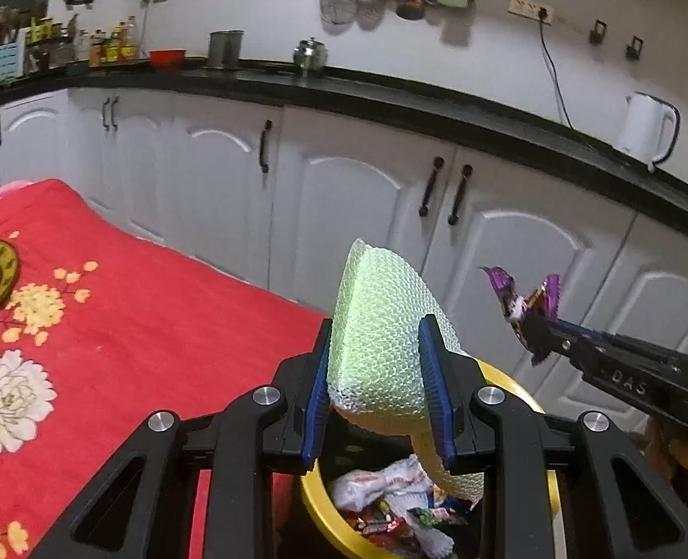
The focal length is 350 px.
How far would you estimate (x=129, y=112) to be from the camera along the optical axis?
3.045ft

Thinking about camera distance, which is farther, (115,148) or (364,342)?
(115,148)

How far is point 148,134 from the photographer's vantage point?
3.050 feet

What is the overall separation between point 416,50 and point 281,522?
127.2 cm

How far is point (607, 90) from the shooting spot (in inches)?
30.18

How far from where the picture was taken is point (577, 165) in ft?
1.655

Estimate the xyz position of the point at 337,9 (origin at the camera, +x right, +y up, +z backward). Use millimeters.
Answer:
(-46, 970, -995)

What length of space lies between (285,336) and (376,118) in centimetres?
49.0

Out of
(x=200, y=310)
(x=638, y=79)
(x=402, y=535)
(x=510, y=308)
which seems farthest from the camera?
(x=638, y=79)

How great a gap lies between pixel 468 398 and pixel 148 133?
1177mm

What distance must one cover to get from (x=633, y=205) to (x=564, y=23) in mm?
737

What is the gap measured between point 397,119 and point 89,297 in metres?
0.584

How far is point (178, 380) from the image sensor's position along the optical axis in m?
0.254

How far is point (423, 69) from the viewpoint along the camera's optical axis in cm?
101.8

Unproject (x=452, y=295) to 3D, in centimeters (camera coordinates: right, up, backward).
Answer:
(24.1, -3.7, -75.9)

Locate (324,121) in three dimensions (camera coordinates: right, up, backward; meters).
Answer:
(-0.046, 0.331, -0.686)

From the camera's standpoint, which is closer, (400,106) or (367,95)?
(400,106)

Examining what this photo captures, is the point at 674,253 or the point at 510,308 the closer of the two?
the point at 510,308

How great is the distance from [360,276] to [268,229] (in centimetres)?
78.8

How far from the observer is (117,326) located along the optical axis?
0.915 feet

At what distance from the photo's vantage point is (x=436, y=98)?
102.8 cm

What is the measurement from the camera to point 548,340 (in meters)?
0.200

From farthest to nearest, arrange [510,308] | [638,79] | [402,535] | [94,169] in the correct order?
[94,169] → [638,79] → [402,535] → [510,308]
